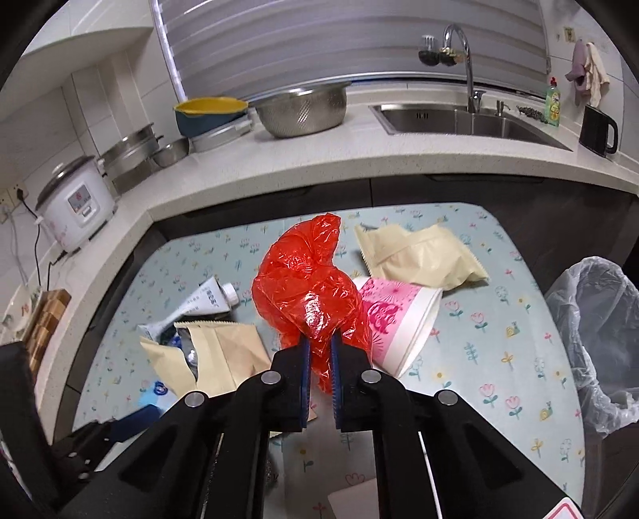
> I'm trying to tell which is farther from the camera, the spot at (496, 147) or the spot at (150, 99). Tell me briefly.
The spot at (150, 99).
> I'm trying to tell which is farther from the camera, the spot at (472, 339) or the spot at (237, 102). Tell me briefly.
The spot at (237, 102).
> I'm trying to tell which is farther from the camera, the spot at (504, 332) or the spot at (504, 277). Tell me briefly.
The spot at (504, 277).
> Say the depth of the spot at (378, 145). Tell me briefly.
16.2 in or so.
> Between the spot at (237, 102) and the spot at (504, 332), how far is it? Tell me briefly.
Roughly 40.1 in.
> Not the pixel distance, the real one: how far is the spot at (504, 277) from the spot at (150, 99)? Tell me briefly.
Around 52.3 in, point to point.
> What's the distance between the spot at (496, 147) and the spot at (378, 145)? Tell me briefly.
9.8 in or so.
